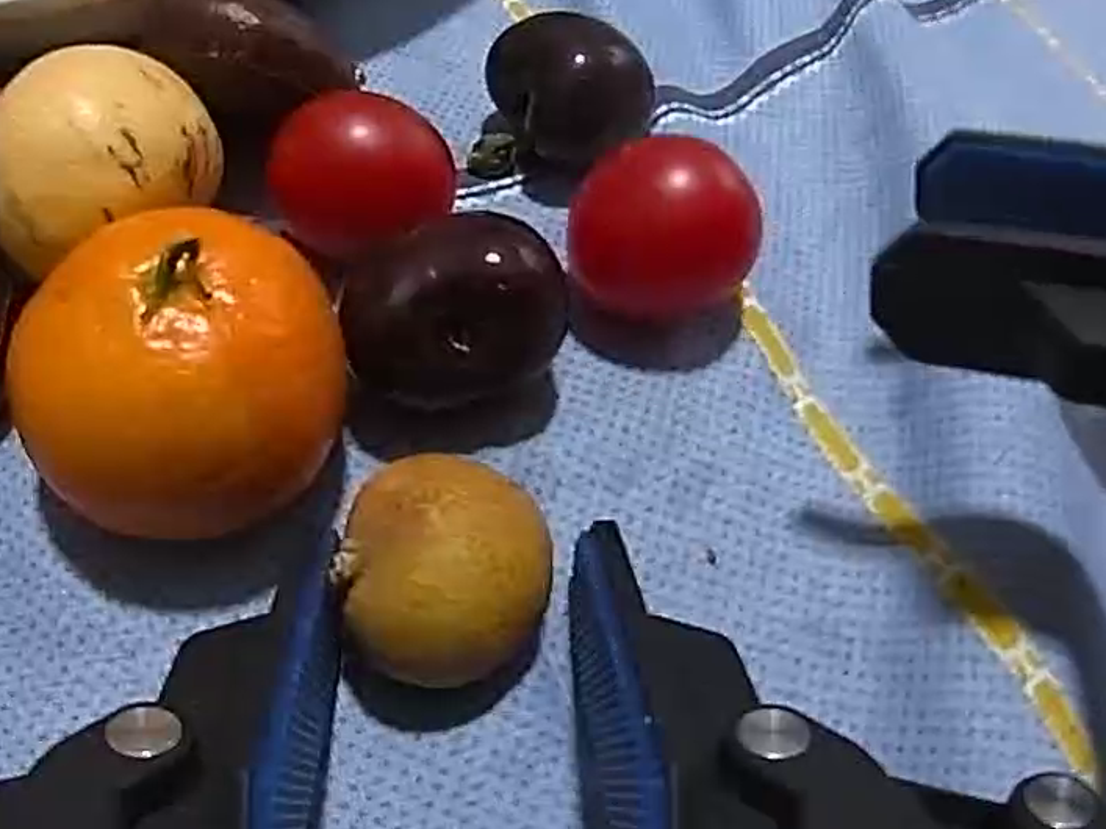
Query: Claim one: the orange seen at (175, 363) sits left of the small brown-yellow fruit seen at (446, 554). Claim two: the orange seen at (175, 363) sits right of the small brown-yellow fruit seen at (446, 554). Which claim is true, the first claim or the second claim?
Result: The first claim
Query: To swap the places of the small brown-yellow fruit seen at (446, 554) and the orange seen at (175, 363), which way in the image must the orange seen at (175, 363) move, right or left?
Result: Right
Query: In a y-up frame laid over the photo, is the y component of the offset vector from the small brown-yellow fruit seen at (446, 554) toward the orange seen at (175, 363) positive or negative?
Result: Positive
